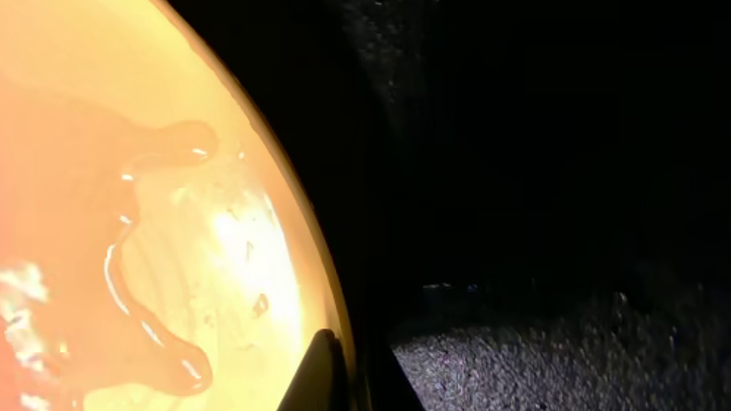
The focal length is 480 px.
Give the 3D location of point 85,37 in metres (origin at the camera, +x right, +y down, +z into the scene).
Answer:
(-0.054, -0.032, 0.087)

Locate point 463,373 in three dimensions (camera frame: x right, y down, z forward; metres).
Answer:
(0.021, 0.036, 0.104)

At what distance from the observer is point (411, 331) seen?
10.3 centimetres

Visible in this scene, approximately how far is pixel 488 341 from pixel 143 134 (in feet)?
0.27

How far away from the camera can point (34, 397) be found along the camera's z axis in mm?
115

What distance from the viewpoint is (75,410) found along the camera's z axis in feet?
0.37

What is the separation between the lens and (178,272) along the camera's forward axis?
0.325 feet

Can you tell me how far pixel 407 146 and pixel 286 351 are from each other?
0.05 metres

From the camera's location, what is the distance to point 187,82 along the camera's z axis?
88 millimetres

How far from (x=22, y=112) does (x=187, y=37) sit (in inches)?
1.60

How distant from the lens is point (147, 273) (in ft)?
0.33

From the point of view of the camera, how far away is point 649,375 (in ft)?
0.32

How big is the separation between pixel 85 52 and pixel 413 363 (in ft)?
0.30

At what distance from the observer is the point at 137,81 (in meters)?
0.09

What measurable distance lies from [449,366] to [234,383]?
0.05 m

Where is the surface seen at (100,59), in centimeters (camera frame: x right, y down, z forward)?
(-5.1, -2.8, 8.8)

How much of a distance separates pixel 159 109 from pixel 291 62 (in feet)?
0.09

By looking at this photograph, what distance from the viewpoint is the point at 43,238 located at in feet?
0.33
